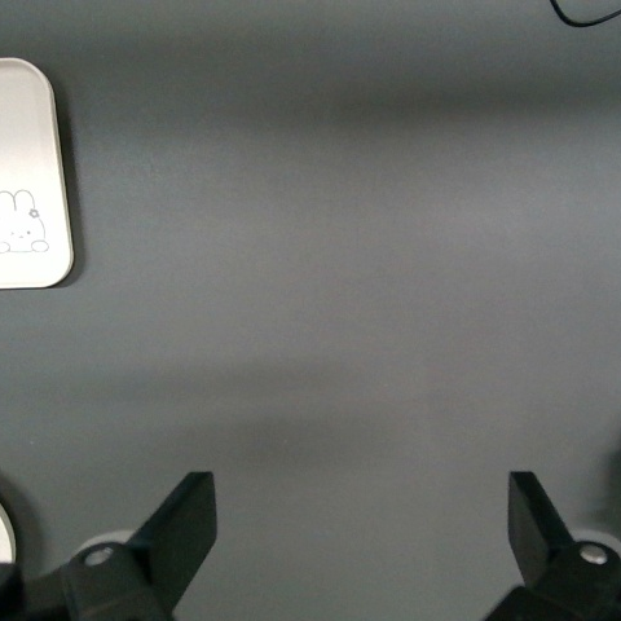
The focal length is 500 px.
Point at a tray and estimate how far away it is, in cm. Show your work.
Pixel: (12, 170)
Endpoints: (20, 60), (20, 287)
Apparent size = 287 − 60 = 227 px
Physical size ≈ 22.6 cm
Depth = focal length × physical size / apparent size = 500 × 22.6 / 227 = 49.8 cm
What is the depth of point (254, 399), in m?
0.535
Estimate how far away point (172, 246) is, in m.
0.514
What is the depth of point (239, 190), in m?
0.504
